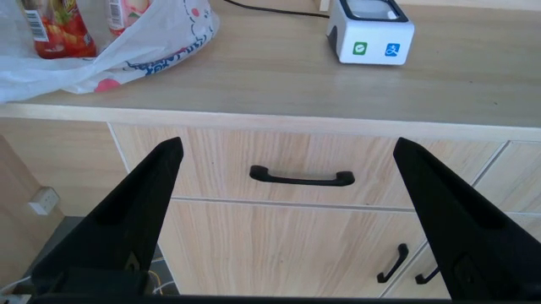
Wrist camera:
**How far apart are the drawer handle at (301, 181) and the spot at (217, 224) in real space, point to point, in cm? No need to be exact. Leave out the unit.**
17

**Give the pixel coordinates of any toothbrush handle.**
Not visible.

